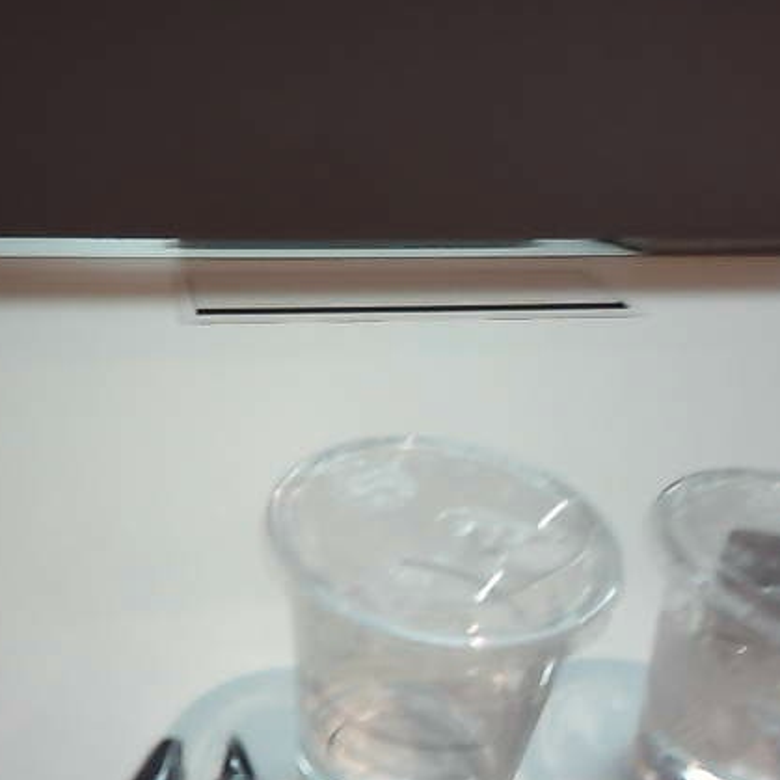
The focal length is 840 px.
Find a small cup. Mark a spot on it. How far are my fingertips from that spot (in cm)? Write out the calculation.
Where the fingertips would meet: pixel (203, 772), depth ≈ 9.5 cm
Small cup: pixel (449, 570), depth ≈ 22.4 cm
Ahead = object depth - fingertip depth = 22.4 - 9.5 = 12.9 cm
Right of the fingertips ≈ 5.3 cm
Down from the fingertips ≈ -0.2 cm
Total distance = √(ahead² + right² + down²) = √(12.9² + 5.3² + (-0.2)²) = 13.9 cm
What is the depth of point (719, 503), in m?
0.284
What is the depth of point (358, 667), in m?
0.219
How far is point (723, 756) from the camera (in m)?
0.270
